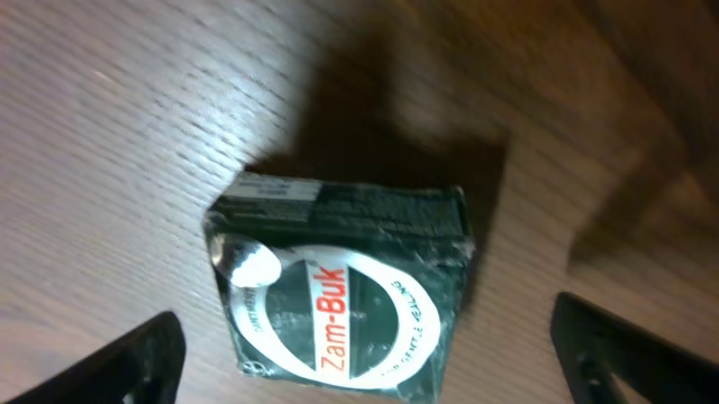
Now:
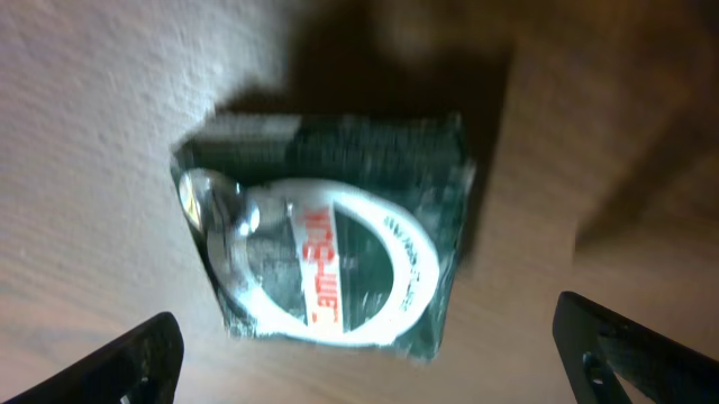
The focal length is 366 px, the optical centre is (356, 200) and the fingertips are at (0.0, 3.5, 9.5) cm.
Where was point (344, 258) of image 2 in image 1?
[354, 313]
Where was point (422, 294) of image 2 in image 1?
[424, 349]
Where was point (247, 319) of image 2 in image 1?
[260, 362]
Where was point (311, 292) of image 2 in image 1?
[321, 340]
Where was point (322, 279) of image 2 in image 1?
[333, 330]
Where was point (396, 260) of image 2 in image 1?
[401, 318]
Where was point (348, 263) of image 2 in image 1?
[358, 317]
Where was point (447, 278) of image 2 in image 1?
[448, 335]
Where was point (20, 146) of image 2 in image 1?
[61, 189]
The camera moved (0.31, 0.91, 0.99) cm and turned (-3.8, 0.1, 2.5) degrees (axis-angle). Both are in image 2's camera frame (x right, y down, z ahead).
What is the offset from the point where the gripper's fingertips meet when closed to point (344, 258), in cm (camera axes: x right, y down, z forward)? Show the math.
Same point in image 1: (354, 313)
Lens distortion: small
With the camera's turn undone = (354, 313) rotated by (3.8, -0.1, -2.5) degrees = (358, 287)
Disparity in y = 287 - 258 = 29 px
Pixels from centre = 287 - 200 = 87 px
Depth = (focal length * move down - pixels from centre * move ahead) / disparity = (366 * 0.91 - 87 * 0.99) / 29 = (333.06 - 86.13) / 29 = 246.93 / 29 = 8.5 cm
Right of the camera = (x - centre x) * depth / focal length = (344 - 356) * 8.5 / 366 = -0.3 cm
Down from the camera = (y - centre y) * depth / focal length = (258 - 200) * 8.5 / 366 = 1.3 cm
Offset = (right, down, depth) - fingertips = (-0.3, 1.3, 8.5) - (0.0, 3.5, 9.5) = (-0.3, -2.2, -1.0) cm
Between the fingers? no
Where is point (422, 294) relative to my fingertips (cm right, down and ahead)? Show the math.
Same point in image 1: (424, 349)
Lens distortion: small
With the camera's turn undone = (424, 349) rotated by (3.8, -0.1, -2.5) degrees = (427, 318)
Disparity in y = 318 - 294 = 24 px
Pixels from centre = 318 - 200 = 118 px
Depth = (focal length * move down - pixels from centre * move ahead) / disparity = (366 * 0.91 - 118 * 0.99) / 24 = (333.06 - 116.82) / 24 = 216.24 / 24 = 9.0 cm
Right of the camera = (x - centre x) * depth / focal length = (422 - 356) * 9.0 / 366 = 1.6 cm
Down from the camera = (y - centre y) * depth / focal length = (294 - 200) * 9.0 / 366 = 2.3 cm
Offset = (right, down, depth) - fingertips = (1.6, 2.3, 9.0) - (0.0, 3.5, 9.5) = (1.6, -1.2, -0.5) cm
Between the fingers? maybe
